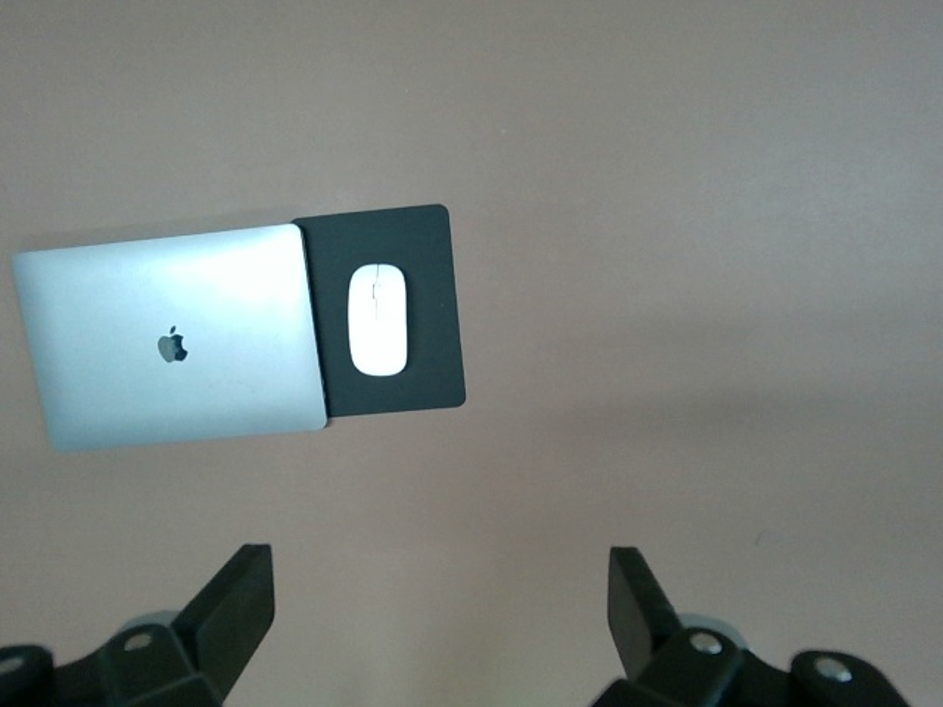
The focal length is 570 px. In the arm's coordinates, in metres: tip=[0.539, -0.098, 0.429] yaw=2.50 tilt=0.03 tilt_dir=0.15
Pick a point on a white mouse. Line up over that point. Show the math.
White mouse: at (377, 283)
Spot straight below the gripper: (475, 374)
Offset right in the picture ≈ -0.094 m
Offset up in the picture ≈ 0.096 m
Picture right, in the arm's axes = (cos(yaw), sin(yaw)) = (cos(2.50), sin(2.50)) = (-0.801, 0.598)
Picture up, in the arm's axes = (-sin(yaw), cos(yaw)) = (-0.598, -0.801)
Move = offset right × picture right + offset up × picture up = -0.094 × (-0.801, 0.598) + 0.096 × (-0.598, -0.801) = (0.018, -0.133) m
Goal = tip + move = (0.539, -0.098) + (0.018, -0.133) = (0.557, -0.231) m
Length of the move = √(0.018² + (-0.133)²) = 0.134 m
Lined up before the move (within 0.02 m)? 0.134 ≥ 0.02, so no
